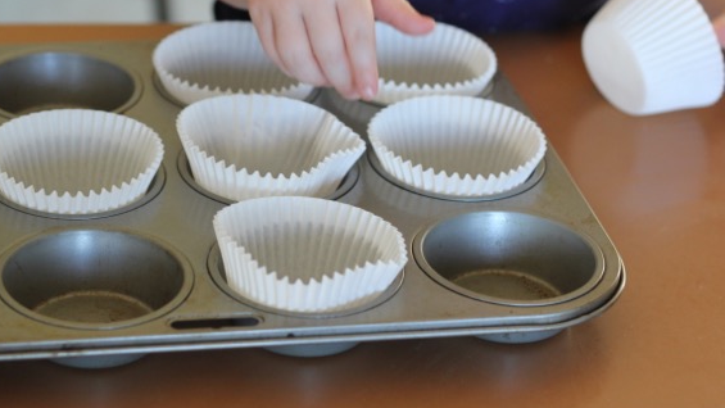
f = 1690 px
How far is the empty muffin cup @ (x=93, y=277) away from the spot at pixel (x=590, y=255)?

184 millimeters

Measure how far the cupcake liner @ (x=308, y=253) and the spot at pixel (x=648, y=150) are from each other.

170 millimeters

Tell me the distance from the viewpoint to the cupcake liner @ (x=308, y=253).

638 millimeters

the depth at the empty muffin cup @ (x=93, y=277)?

622 millimeters

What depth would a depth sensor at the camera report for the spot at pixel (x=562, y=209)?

647 millimeters

